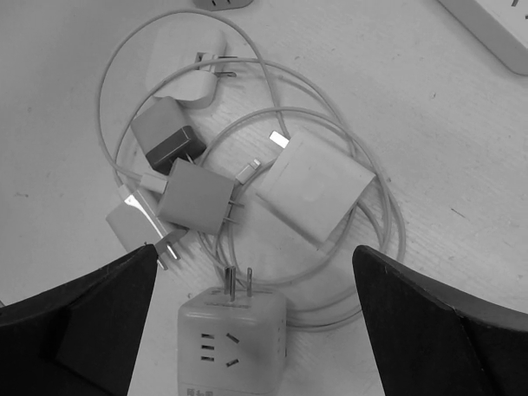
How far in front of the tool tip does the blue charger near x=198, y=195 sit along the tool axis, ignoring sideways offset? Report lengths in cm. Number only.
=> 7.1
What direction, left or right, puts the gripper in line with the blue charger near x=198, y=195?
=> left
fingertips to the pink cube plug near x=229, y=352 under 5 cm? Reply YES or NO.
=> NO
